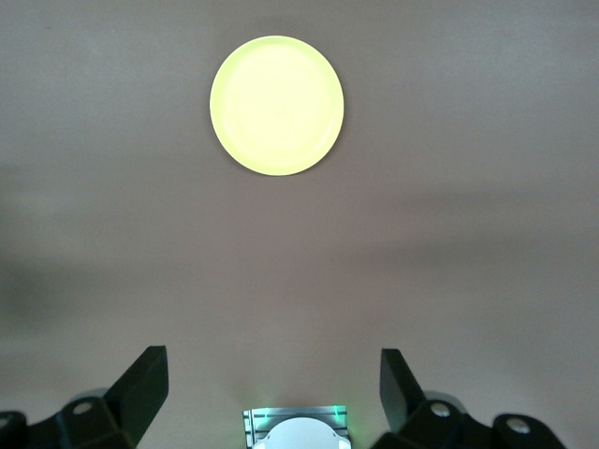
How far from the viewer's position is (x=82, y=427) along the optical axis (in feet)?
0.322

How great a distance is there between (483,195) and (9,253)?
755 mm

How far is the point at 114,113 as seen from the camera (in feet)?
1.690

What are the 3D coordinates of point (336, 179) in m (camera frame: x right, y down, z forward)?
(0.052, -0.071, 0.547)

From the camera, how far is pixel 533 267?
1.945 feet

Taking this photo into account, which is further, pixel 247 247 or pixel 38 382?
pixel 38 382

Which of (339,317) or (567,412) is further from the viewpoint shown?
(567,412)

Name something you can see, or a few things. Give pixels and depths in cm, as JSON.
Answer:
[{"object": "yellow plate", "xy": [277, 106], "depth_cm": 51.2}]

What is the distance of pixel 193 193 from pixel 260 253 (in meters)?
0.140

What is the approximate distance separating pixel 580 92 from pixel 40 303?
2.959 ft

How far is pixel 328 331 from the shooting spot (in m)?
0.626

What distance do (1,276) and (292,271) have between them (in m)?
0.476

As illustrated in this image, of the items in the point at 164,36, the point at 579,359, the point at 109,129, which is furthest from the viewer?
the point at 579,359

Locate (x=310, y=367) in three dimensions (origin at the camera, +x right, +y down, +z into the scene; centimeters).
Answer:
(1.5, 25.3, 64.7)

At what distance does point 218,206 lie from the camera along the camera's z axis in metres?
0.558

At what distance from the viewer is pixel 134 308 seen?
0.608m

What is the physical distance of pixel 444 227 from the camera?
0.571m

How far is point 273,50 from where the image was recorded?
48.7 cm
